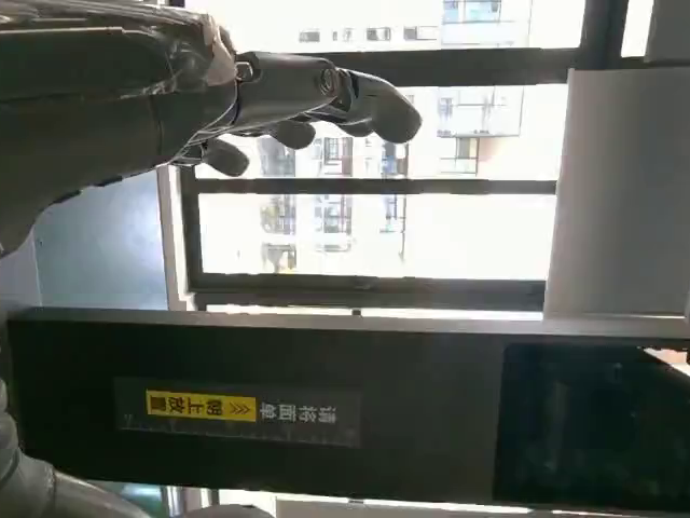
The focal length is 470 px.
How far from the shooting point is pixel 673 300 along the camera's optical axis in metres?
2.005

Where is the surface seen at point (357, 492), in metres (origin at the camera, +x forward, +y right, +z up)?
(0.364, 0.009, -0.182)

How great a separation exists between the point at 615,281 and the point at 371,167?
113.2cm

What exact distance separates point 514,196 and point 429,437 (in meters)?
2.018

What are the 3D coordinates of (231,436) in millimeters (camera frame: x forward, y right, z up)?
(355, -89, -138)

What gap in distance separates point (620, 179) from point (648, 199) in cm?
13.1

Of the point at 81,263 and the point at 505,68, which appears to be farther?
the point at 505,68

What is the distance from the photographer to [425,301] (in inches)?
94.78

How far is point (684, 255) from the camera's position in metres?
1.955

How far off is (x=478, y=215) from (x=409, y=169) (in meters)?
0.384

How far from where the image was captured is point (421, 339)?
0.340 m

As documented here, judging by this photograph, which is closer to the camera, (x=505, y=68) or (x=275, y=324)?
(x=275, y=324)

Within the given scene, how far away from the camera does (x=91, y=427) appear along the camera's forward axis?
35.4cm

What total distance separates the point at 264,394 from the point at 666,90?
6.874ft

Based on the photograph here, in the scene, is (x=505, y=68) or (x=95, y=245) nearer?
(x=95, y=245)

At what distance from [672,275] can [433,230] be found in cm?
95.5

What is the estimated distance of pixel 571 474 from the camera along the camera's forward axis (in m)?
0.359

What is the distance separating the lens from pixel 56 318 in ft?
1.128

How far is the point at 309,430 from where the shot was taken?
354 mm

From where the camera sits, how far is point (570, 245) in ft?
6.547

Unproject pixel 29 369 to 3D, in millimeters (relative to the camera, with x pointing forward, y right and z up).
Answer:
(347, -250, -88)
